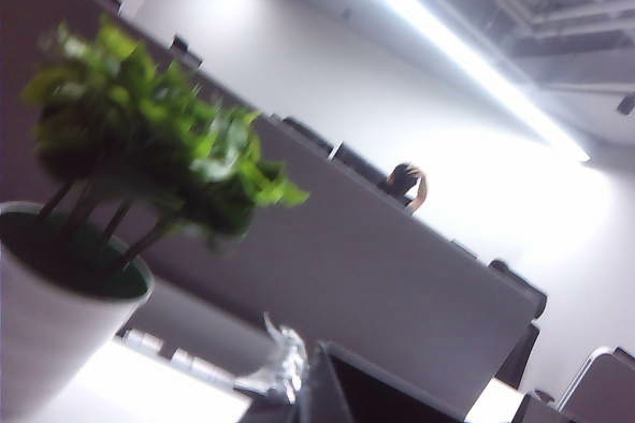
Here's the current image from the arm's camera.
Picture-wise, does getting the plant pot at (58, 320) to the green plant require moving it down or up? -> up
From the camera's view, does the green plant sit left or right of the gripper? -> left
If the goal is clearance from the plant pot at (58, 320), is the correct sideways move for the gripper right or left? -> right
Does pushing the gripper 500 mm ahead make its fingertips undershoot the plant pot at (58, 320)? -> no
